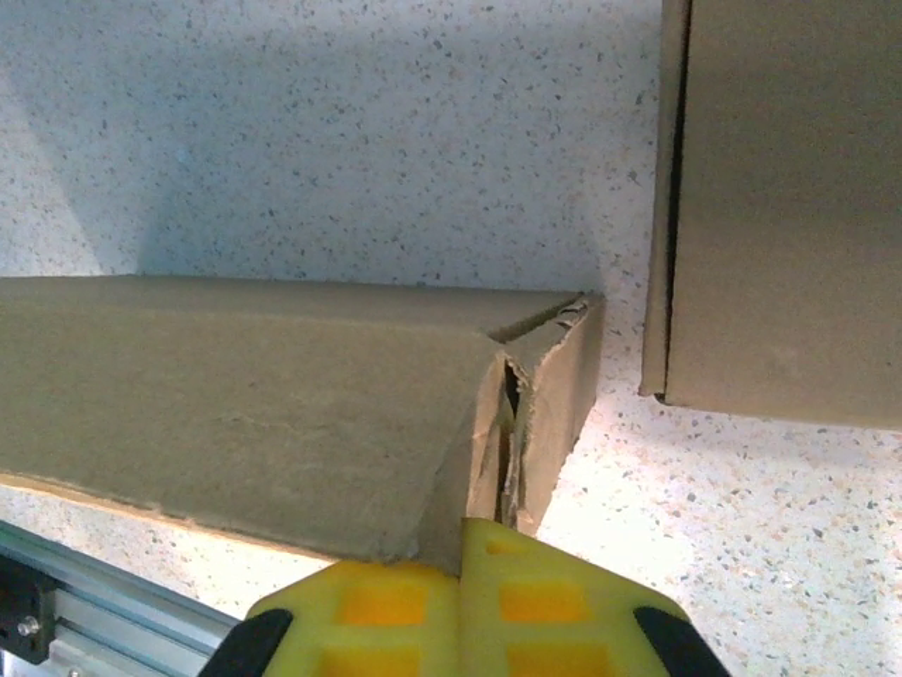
Measured along the approach axis, the fingertips are short of the cardboard at (x=330, y=422) by 1.4 cm.
To be aimed dead at the cardboard at (x=330, y=422), I should move in my camera view up.
With respect to the fingers, the cardboard at (x=330, y=422) is located on the left.
